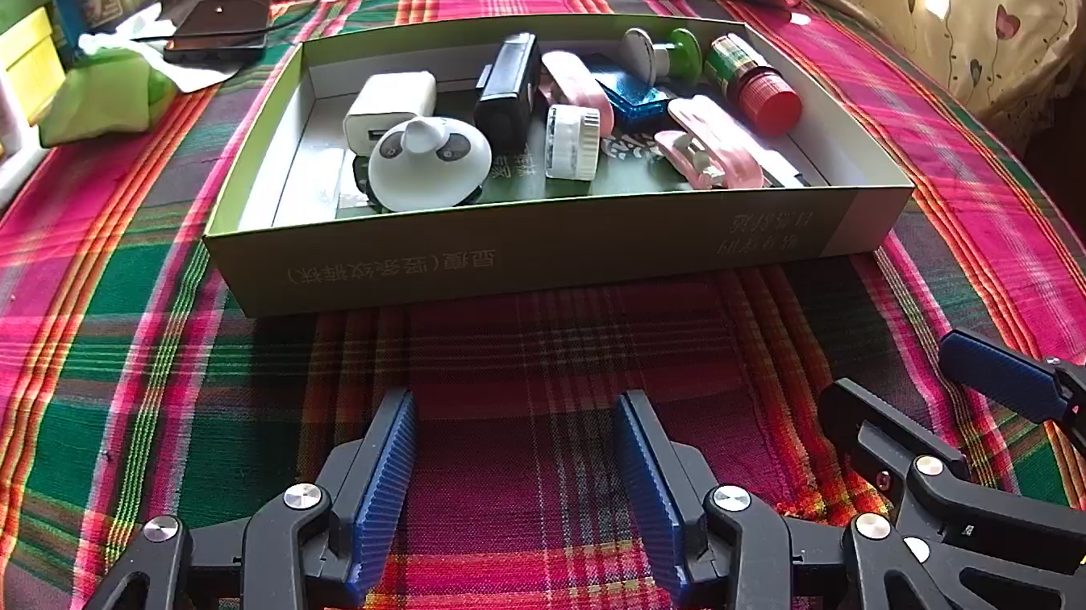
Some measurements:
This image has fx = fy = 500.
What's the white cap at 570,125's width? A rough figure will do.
2 cm
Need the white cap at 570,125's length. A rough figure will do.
3 cm
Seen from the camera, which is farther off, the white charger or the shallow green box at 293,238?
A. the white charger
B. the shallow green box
A. the white charger
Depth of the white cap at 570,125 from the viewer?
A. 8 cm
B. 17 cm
B. 17 cm
